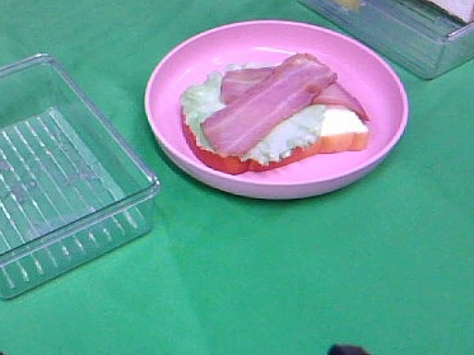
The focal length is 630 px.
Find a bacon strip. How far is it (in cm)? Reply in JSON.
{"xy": [240, 125], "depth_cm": 48.7}
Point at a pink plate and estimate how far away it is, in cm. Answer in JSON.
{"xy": [265, 42], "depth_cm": 58.2}
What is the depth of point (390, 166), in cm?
49.9
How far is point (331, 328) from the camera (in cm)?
40.7
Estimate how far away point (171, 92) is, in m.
0.548
